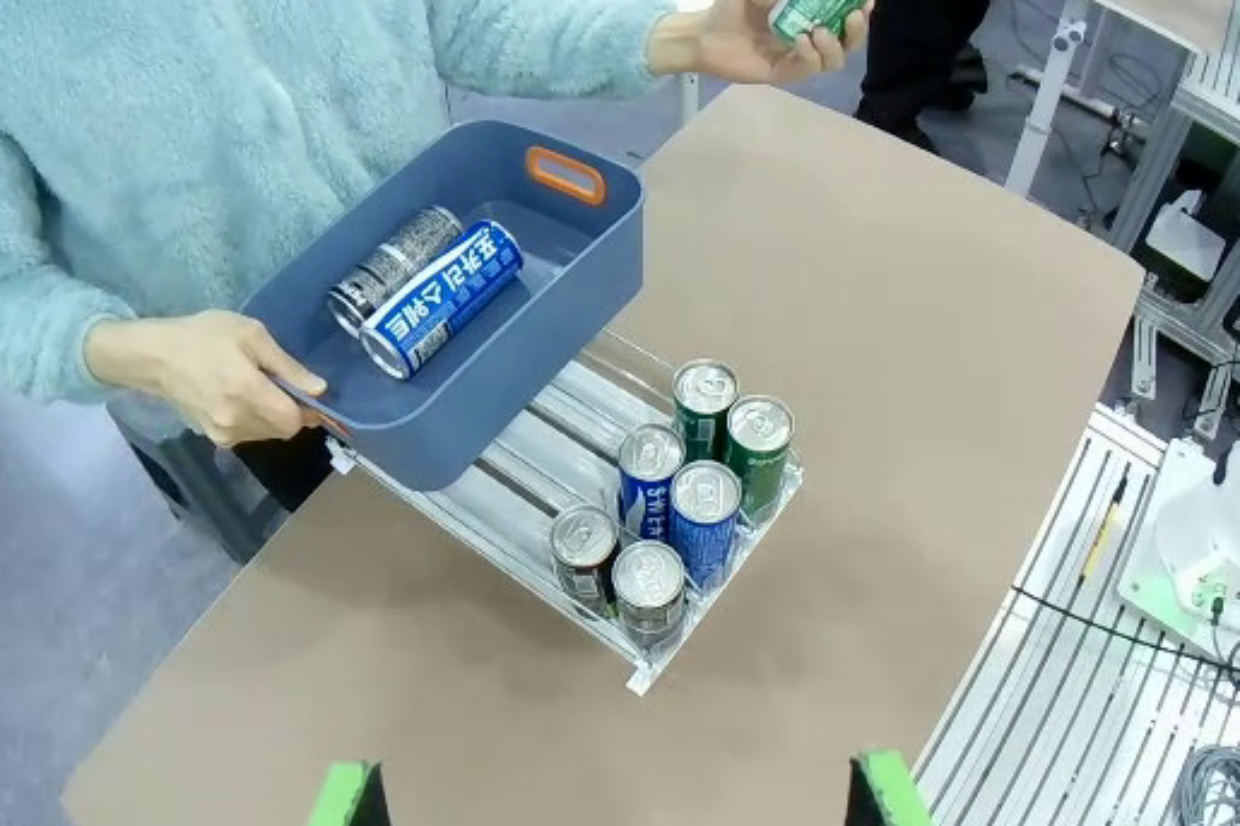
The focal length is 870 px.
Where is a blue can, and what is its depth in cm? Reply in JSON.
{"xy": [453, 290], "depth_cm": 61.6}
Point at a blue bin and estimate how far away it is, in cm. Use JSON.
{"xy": [571, 205], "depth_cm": 68.0}
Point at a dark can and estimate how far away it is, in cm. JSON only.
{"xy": [651, 458], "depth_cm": 64.2}
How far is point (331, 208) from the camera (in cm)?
71.3
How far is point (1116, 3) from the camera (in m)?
1.208
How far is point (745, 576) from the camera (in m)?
0.747
